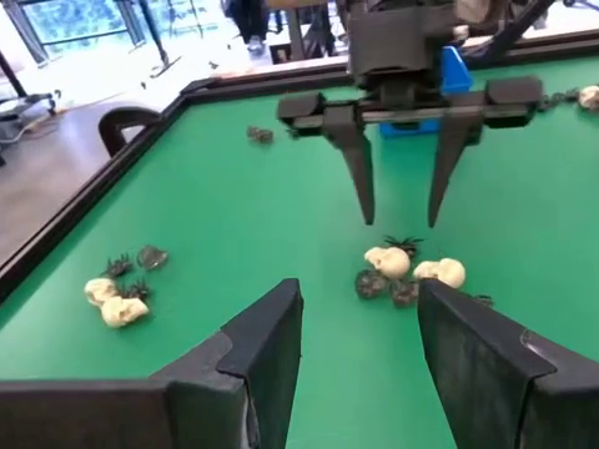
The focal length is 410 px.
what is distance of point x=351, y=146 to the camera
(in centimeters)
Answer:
30.7 cm.
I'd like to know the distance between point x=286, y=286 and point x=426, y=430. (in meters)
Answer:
0.149 m.
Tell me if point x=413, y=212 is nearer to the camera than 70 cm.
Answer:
Yep.
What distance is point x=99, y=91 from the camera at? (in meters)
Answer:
3.516 m.
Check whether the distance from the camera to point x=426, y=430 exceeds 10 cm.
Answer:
Yep.
